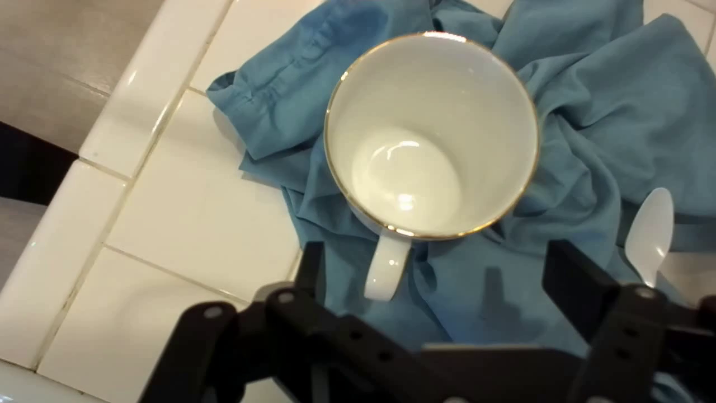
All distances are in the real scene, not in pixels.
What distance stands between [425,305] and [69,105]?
132.6cm

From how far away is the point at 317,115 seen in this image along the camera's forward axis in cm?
24.2

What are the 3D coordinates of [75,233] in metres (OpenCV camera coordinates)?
(-0.174, 0.018, 0.250)

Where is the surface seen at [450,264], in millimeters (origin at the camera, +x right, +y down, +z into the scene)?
(47, 32, 218)

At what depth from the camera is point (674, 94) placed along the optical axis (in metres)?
0.261

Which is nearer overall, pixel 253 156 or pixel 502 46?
pixel 253 156

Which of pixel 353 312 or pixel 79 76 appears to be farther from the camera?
pixel 79 76

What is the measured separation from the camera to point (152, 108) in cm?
26.3

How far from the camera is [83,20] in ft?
3.981

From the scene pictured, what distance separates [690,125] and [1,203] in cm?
143.8

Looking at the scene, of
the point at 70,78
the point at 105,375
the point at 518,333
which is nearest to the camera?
the point at 518,333

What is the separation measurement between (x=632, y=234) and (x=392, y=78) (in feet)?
0.579

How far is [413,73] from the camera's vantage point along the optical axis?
0.657 feet

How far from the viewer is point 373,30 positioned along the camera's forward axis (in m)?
0.229

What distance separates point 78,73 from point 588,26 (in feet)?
4.492

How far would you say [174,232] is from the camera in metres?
0.257

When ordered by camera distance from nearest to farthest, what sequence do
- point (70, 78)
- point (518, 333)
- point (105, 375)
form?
1. point (518, 333)
2. point (105, 375)
3. point (70, 78)

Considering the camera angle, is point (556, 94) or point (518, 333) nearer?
point (518, 333)

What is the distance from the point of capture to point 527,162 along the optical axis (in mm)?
181

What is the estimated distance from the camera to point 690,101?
0.261 m

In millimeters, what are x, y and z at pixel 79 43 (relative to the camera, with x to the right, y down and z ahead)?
(-825, -472, 1205)

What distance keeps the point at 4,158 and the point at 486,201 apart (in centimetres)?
66.9

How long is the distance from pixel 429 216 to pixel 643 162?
13.4cm
